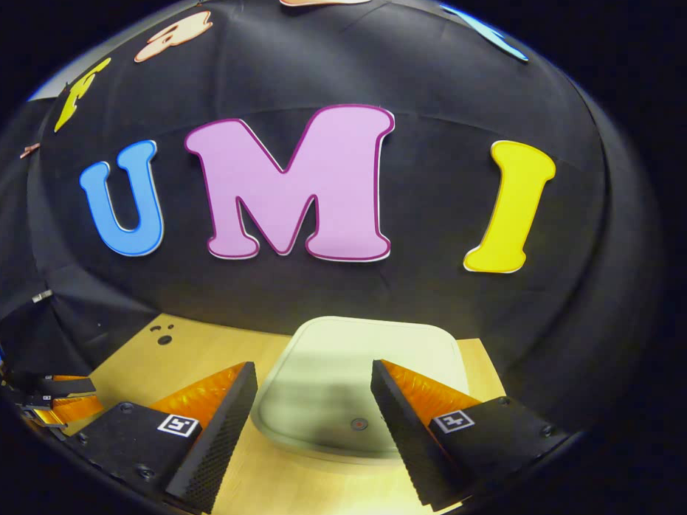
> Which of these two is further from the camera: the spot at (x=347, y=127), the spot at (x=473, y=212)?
The spot at (x=473, y=212)
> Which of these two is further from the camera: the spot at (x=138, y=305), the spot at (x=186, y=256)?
The spot at (x=138, y=305)
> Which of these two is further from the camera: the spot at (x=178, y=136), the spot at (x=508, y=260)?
The spot at (x=508, y=260)
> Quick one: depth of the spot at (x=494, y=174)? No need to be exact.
31 cm
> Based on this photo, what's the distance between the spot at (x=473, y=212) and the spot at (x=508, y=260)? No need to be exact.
16 cm
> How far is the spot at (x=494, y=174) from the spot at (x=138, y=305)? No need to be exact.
107 cm
